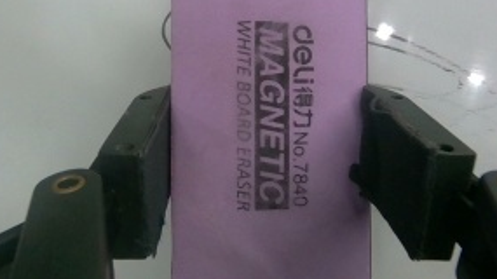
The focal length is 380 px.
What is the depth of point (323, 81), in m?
0.093
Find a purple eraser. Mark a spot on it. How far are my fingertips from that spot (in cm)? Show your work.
Where the fingertips would meet: pixel (263, 116), depth ≈ 11.2 cm
Purple eraser: pixel (271, 211), depth ≈ 9.3 cm
Forward = object depth − fingertip depth = 9.3 − 11.2 = -1.9 cm
Right of the fingertips ≈ 0.1 cm
Down from the fingertips ≈ 2.3 cm
Distance = √(forward² + right² + down²) = √((-1.9)² + 0.1² + 2.3²) = 3.0 cm
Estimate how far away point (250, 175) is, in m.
0.093
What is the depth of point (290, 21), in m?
0.092
